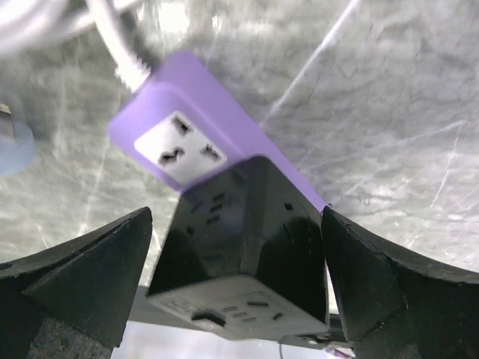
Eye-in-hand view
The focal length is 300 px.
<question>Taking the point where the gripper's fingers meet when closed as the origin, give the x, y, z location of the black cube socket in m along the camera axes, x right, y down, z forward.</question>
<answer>(0.004, 0.013, -0.050)</answer>
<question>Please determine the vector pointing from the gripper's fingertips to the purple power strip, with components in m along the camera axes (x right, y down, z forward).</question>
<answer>(-0.020, -0.055, -0.030)</answer>
